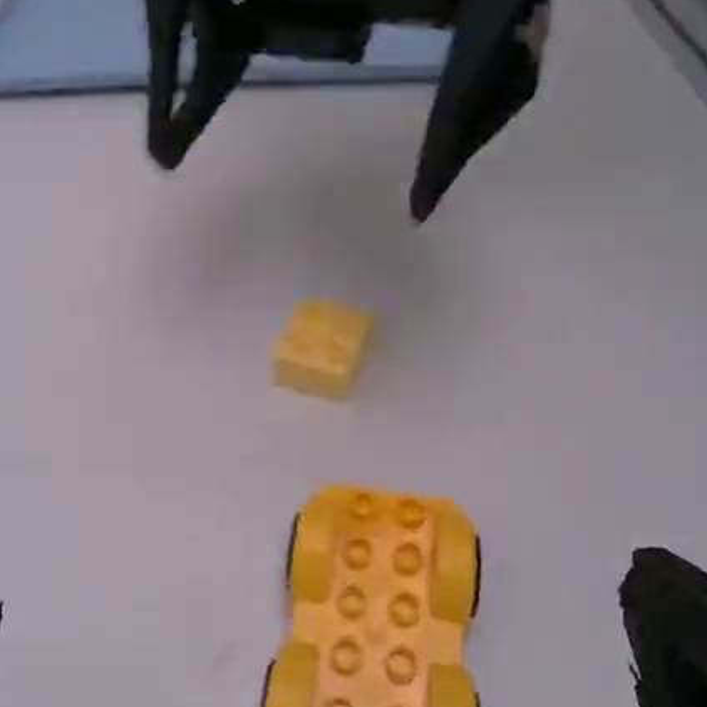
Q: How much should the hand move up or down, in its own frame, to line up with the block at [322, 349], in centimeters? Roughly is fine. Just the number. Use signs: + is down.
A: 5
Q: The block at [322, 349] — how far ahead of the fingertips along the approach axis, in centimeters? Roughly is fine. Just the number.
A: 17
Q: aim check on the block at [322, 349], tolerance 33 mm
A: nope
